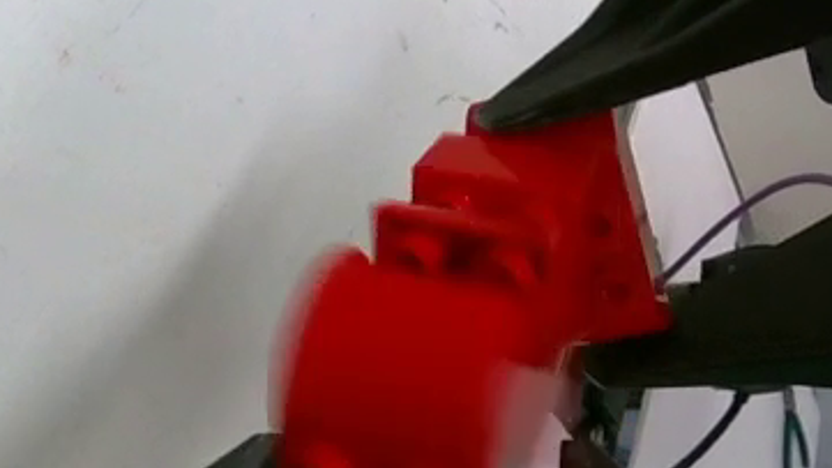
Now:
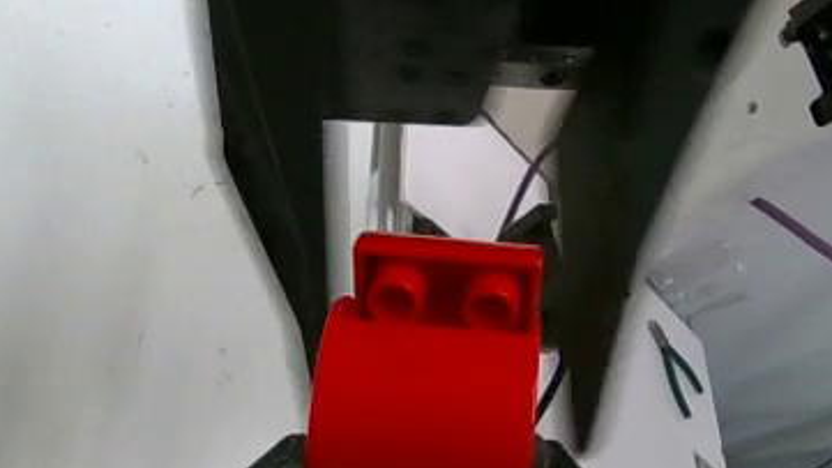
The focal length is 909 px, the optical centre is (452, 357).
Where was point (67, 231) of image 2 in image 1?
[315, 99]
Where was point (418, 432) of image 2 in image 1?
moved
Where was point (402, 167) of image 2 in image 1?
[625, 142]
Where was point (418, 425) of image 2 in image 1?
moved
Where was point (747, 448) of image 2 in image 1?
out of view
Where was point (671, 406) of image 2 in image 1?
out of view
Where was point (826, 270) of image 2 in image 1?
out of view
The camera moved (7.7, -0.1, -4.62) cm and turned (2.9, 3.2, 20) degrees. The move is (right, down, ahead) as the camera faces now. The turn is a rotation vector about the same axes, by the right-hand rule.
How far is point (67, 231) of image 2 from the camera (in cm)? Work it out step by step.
In image 1: (315, 99)
Lens distortion: small
With the camera's turn undone = (315, 99) rotated by (-2.9, -3.2, -20) degrees = (193, 215)
Shift in x = 193 - 67 = 126 px
Pixels from centre = 193 - 452 = -259 px
Depth = (focal length * move right - pixels from centre * move ahead) / shift = (909 * 7.7 - (-259) * (-4.62)) / 126 = (6999.3 - 1196.58) / 126 = 5802.72 / 126 = 46.1 cm
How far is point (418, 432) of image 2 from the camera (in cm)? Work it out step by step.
In image 1: it moved, so can't triangulate
Depth by eye ≈ 12.8 cm
